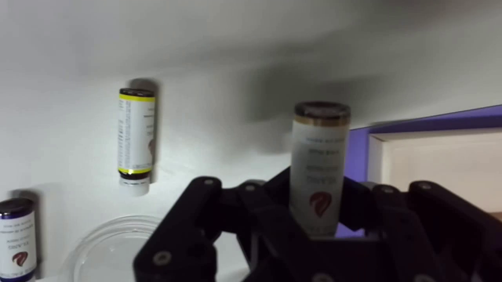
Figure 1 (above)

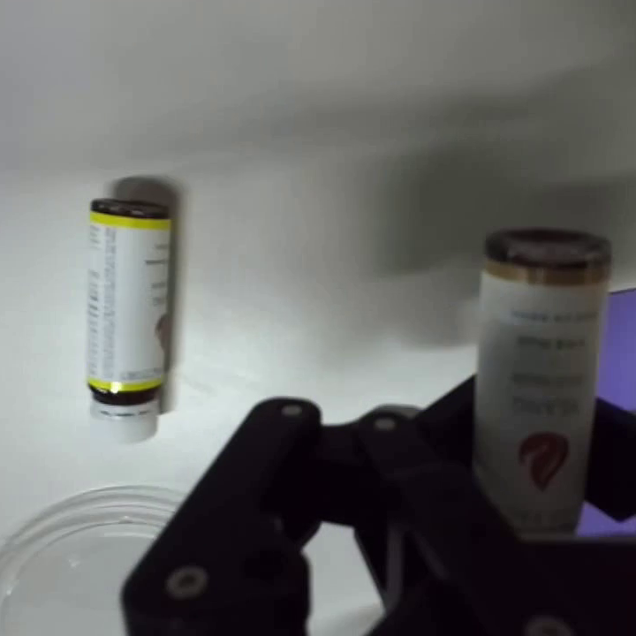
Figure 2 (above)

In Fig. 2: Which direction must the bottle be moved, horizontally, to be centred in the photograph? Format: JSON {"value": "right"}
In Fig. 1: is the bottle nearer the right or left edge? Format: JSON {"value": "left"}
